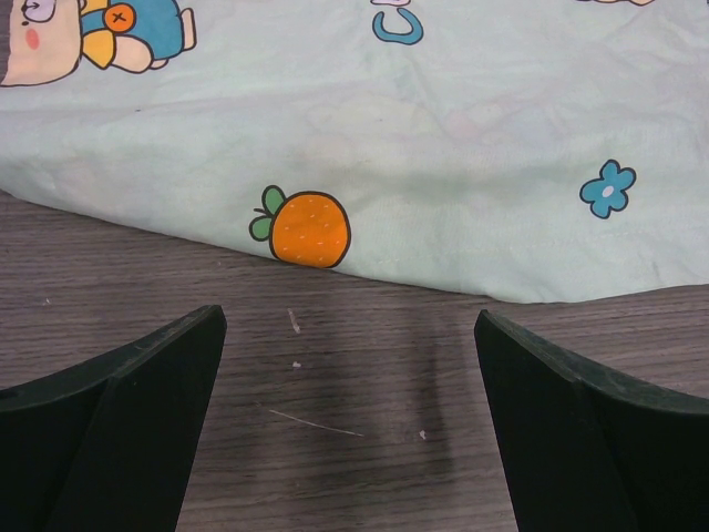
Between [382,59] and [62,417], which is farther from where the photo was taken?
[382,59]

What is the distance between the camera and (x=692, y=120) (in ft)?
0.67

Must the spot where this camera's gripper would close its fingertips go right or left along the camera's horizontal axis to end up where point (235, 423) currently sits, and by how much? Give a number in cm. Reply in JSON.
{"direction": "left", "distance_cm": 4.3}

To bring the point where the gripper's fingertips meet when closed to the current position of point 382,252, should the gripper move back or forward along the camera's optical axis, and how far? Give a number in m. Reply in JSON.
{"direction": "forward", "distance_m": 0.030}

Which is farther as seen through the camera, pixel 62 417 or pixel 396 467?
pixel 396 467

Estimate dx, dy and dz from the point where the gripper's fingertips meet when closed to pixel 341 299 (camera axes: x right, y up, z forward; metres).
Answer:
(-0.003, 0.004, 0.032)

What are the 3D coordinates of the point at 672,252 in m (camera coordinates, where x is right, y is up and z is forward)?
(0.141, 0.007, 0.190)

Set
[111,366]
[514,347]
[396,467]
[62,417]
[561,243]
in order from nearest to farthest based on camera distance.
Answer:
[62,417] → [111,366] → [514,347] → [396,467] → [561,243]

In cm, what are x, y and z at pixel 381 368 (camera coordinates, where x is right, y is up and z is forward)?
(1.1, -4.0, 17.3)

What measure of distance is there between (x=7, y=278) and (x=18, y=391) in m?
0.14

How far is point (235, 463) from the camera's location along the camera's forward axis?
161 mm

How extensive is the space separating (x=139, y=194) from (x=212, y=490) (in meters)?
0.12

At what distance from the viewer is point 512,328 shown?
0.12m

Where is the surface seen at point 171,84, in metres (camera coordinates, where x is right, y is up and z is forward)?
(-0.085, 0.085, 0.200)

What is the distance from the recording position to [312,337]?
0.577 ft

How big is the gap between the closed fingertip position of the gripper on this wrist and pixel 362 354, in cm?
3.2

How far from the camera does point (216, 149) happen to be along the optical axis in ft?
0.56

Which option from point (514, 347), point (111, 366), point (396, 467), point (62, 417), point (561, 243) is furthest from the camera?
point (561, 243)

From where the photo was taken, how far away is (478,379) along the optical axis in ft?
0.57

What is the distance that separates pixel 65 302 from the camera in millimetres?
177

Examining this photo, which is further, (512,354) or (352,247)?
(352,247)

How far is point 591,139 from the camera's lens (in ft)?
0.64

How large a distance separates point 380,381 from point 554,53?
0.18m

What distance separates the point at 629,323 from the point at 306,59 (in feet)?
0.62

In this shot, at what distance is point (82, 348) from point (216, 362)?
0.07 m

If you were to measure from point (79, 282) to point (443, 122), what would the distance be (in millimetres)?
171

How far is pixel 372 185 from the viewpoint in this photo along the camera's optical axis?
0.588ft
